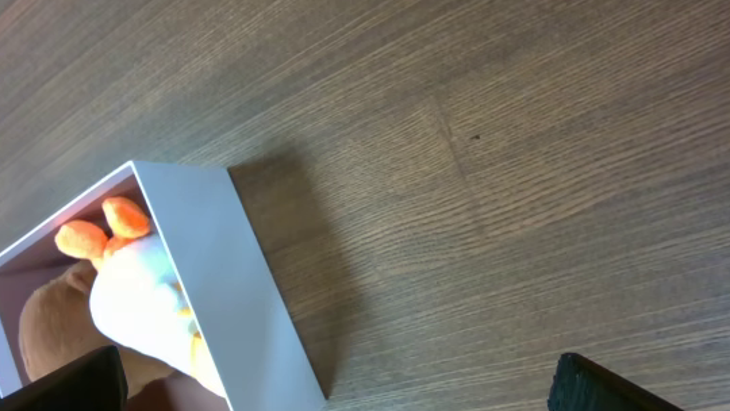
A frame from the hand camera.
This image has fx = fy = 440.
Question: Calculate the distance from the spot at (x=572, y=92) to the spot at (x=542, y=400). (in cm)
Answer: 18.4

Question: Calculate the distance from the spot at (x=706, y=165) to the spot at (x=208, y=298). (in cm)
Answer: 28.5

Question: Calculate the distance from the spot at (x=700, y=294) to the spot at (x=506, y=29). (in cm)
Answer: 18.4

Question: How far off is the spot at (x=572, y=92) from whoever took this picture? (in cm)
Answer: 25.9

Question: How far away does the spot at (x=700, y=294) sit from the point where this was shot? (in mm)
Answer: 241

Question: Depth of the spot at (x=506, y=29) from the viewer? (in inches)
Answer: 10.6

